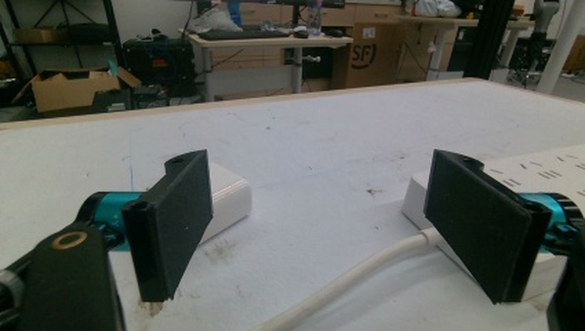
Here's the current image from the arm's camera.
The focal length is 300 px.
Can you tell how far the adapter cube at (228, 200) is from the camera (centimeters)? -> 18.6 cm
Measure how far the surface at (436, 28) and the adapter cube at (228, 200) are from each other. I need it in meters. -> 2.461 m
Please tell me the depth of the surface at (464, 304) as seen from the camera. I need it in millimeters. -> 152 mm
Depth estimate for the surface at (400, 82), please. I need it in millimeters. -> 2814 mm
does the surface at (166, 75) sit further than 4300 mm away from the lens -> no
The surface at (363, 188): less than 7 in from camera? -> no
